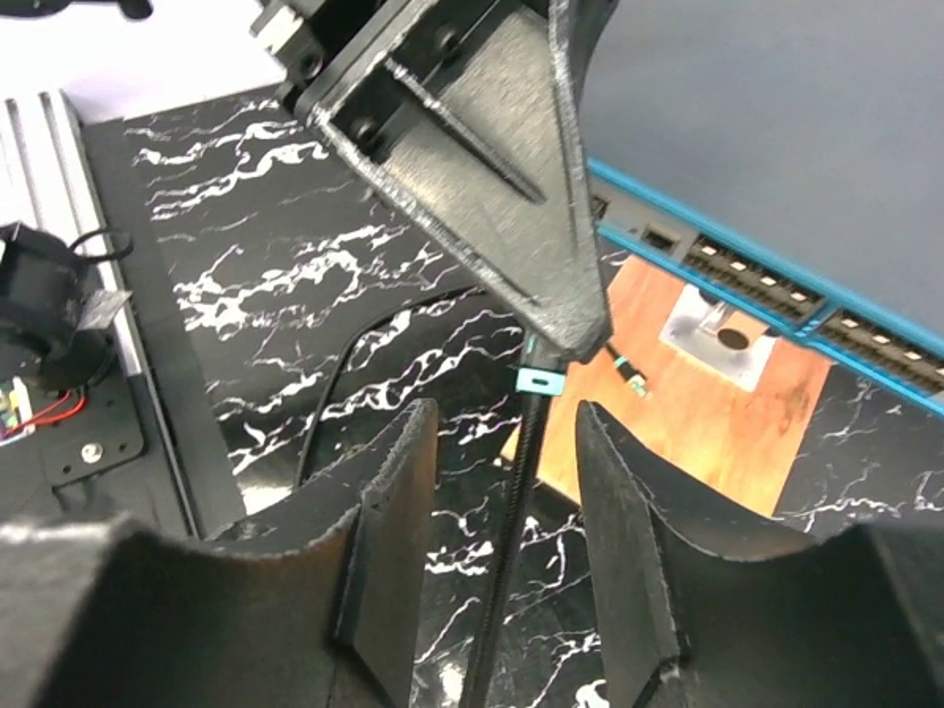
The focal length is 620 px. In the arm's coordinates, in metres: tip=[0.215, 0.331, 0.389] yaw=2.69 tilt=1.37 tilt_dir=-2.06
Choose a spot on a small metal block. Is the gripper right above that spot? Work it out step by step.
Small metal block: pixel (720, 337)
Going straight down, the gripper lands at: (446, 590)
Error right in the image ≈ 0.224 m
Error up in the image ≈ 0.195 m
Image right, in the arm's axes = (cos(yaw), sin(yaw)) = (cos(2.69), sin(2.69)) = (-0.900, 0.436)
Image up, in the arm's axes = (-sin(yaw), cos(yaw)) = (-0.436, -0.900)
Move = error right * image right + error up * image up = 0.224 * (-0.900, 0.436) + 0.195 * (-0.436, -0.900) = (-0.287, -0.078) m
New position = tip + move = (0.215, 0.331) + (-0.287, -0.078) = (-0.072, 0.253) m
Distance to move = sqrt((-0.287)^2 + (-0.078)^2) = 0.297 m
Lined up (within 0.02 m)? 0.297 >= 0.02, so no
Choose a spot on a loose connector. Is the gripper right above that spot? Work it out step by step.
Loose connector: pixel (628, 373)
Going straight down, the gripper lands at: (446, 590)
Error right in the image ≈ 0.154 m
Error up in the image ≈ 0.177 m
Image right, in the arm's axes = (cos(yaw), sin(yaw)) = (cos(2.69), sin(2.69)) = (-0.900, 0.436)
Image up, in the arm's axes = (-sin(yaw), cos(yaw)) = (-0.436, -0.900)
Move = error right * image right + error up * image up = 0.154 * (-0.900, 0.436) + 0.177 * (-0.436, -0.900) = (-0.216, -0.092) m
New position = tip + move = (0.215, 0.331) + (-0.216, -0.092) = (-0.001, 0.239) m
Distance to move = sqrt((-0.216)^2 + (-0.092)^2) = 0.235 m
Lined up (within 0.02 m)? 0.235 >= 0.02, so no
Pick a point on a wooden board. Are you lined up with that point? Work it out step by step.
Wooden board: pixel (712, 408)
Going straight down, the gripper lands at: (446, 590)
Error right in the image ≈ 0.231 m
Error up in the image ≈ 0.151 m
Image right, in the arm's axes = (cos(yaw), sin(yaw)) = (cos(2.69), sin(2.69)) = (-0.900, 0.436)
Image up, in the arm's axes = (-sin(yaw), cos(yaw)) = (-0.436, -0.900)
Move = error right * image right + error up * image up = 0.231 * (-0.900, 0.436) + 0.151 * (-0.436, -0.900) = (-0.274, -0.035) m
New position = tip + move = (0.215, 0.331) + (-0.274, -0.035) = (-0.059, 0.296) m
Distance to move = sqrt((-0.274)^2 + (-0.035)^2) = 0.276 m
Lined up (within 0.02 m)? 0.276 >= 0.02, so no
